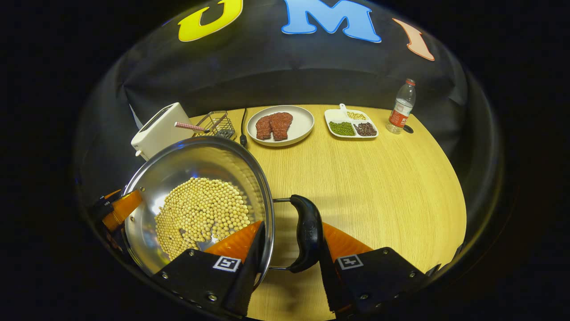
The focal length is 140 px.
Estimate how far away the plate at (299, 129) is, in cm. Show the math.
True size ≈ 20.7 cm
Edge pixels: (246, 128), (314, 122)
Size in the image = √((314 - 246)² + (128 - 122)²) = 68 px
Distance = focal length × true size / size in the image = 140 × 20.7 / 68 = 42.6 cm
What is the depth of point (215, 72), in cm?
38.2
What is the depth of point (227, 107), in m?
0.530
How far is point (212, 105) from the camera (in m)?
0.508
